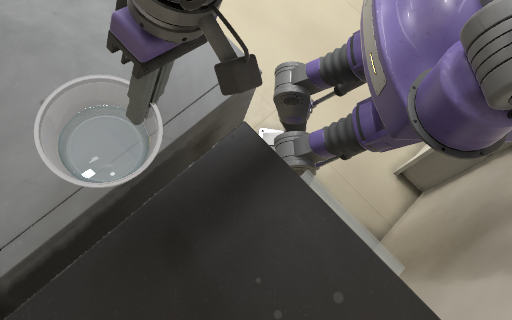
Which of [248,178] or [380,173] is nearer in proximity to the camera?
[248,178]

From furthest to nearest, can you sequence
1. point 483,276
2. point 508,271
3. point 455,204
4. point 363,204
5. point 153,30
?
1. point 363,204
2. point 455,204
3. point 483,276
4. point 508,271
5. point 153,30

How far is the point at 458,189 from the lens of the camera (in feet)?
4.177

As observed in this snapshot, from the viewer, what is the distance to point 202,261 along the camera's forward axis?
52.1 centimetres

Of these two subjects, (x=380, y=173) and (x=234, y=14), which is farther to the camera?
(x=234, y=14)

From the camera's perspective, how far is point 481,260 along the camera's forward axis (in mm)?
787

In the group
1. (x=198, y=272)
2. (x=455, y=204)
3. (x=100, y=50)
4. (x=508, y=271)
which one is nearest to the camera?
(x=198, y=272)

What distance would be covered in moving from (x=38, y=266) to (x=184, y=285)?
0.173 meters

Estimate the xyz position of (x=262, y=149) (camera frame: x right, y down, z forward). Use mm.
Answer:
(8, -14, 585)

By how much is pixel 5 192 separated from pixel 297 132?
0.723 meters

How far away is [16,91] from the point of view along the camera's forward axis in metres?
0.527

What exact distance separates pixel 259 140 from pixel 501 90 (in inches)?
11.81

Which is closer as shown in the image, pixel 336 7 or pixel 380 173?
pixel 380 173

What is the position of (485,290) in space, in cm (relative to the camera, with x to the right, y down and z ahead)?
(35.4, 20.1, 69.1)

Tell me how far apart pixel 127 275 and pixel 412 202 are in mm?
1299

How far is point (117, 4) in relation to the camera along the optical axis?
36.0cm

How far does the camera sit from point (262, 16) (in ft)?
5.739

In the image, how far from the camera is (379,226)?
1538 millimetres

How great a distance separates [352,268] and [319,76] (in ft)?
2.107

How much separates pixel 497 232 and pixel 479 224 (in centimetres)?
10.4

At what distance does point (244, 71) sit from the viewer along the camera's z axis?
314 mm

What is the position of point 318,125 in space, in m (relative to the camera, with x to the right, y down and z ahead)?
(0.227, -0.125, 1.629)

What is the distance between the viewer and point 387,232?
1.536m
